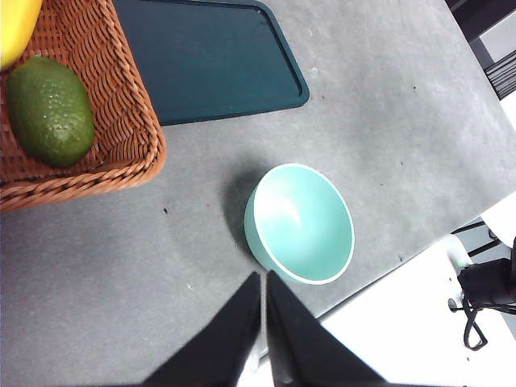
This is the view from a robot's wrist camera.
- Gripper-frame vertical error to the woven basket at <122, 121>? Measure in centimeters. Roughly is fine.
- The TCP, moving up or down in the gripper's own frame to center on the woven basket at <122, 121>, needs to go 2 cm up.
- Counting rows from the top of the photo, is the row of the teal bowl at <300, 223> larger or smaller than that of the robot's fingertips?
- The row number is smaller for the teal bowl at <300, 223>.
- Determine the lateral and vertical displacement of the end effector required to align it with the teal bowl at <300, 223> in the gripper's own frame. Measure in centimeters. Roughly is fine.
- The in-plane displacement from the gripper axis to the teal bowl at <300, 223> amounts to 4 cm right and 11 cm down.
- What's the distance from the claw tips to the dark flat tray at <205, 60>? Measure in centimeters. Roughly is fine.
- 36 cm in a straight line.
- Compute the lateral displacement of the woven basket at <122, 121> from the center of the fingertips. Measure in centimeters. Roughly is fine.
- 12 cm left.
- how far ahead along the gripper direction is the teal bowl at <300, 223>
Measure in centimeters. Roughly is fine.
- The teal bowl at <300, 223> is 28 cm ahead.
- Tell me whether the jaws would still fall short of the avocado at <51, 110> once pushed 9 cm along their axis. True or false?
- true
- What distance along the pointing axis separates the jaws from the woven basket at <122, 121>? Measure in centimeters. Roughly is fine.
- 20 cm.
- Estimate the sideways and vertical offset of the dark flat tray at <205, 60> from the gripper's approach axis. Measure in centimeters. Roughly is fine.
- It's 7 cm left and 7 cm up in the gripper's frame.
